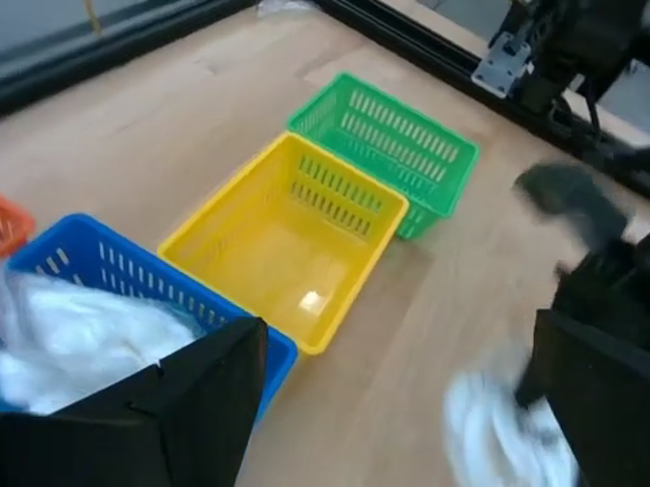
The straight-line distance between the gripper tips and the yellow tray @ (280, 244) is 10in.
Measured along the approach axis, the fingertips are short of the green tray @ (389, 141) by 14in.
